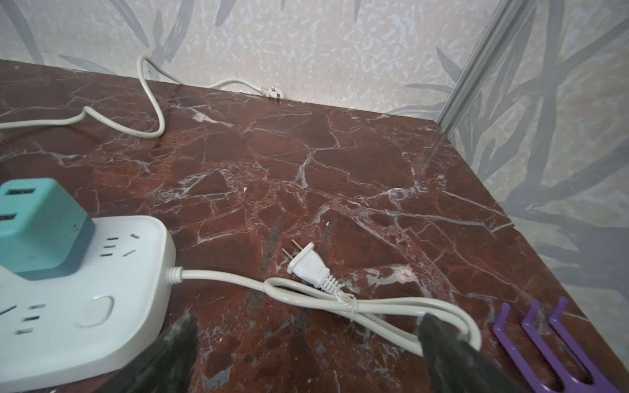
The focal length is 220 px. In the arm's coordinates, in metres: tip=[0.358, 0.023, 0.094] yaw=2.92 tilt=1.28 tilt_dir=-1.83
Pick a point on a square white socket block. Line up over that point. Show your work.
Square white socket block: pixel (85, 299)
Spot straight below the gripper: (288, 370)
Offset right in the image ≈ -0.135 m
Offset up in the image ≈ 0.029 m
Image right, in the arm's axes = (cos(yaw), sin(yaw)) = (cos(2.92), sin(2.92)) = (-0.976, 0.220)
Image up, in the arm's axes = (-sin(yaw), cos(yaw)) = (-0.220, -0.976)
Move = offset right × image right + offset up × image up = -0.135 × (-0.976, 0.220) + 0.029 × (-0.220, -0.976) = (0.125, -0.058) m
Target = tip + move = (0.358, 0.023) + (0.125, -0.058) = (0.483, -0.035) m
Length of the move = √(0.125² + (-0.058)²) = 0.138 m
Lined up to begin with (within 0.02 m)? 0.138 ≥ 0.02, so no
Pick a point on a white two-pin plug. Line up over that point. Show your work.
White two-pin plug: pixel (308, 267)
Spot straight below the gripper: (288, 370)
Offset right in the image ≈ 0.013 m
Offset up in the image ≈ 0.065 m
Image right, in the arm's axes = (cos(yaw), sin(yaw)) = (cos(2.92), sin(2.92)) = (-0.976, 0.220)
Image up, in the arm's axes = (-sin(yaw), cos(yaw)) = (-0.220, -0.976)
Move = offset right × image right + offset up × image up = 0.013 × (-0.976, 0.220) + 0.065 × (-0.220, -0.976) = (-0.027, -0.061) m
Target = tip + move = (0.358, 0.023) + (-0.027, -0.061) = (0.331, -0.038) m
Length of the move = √((-0.027)² + (-0.061)²) = 0.067 m
Lined up to begin with (within 0.02 m)? 0.067 ≥ 0.02, so no
